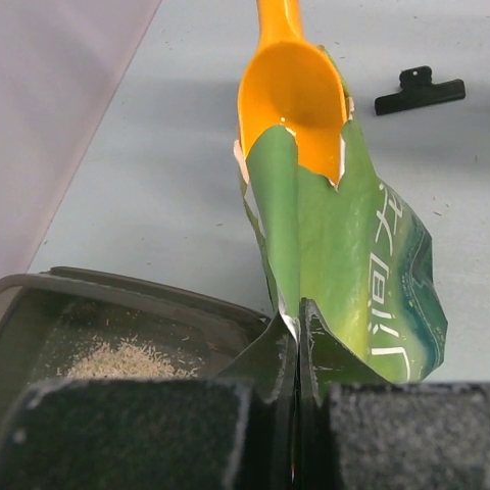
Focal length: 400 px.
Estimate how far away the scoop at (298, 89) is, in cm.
23.1
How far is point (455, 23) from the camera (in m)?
0.489
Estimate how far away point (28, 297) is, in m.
0.424
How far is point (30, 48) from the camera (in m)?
0.502
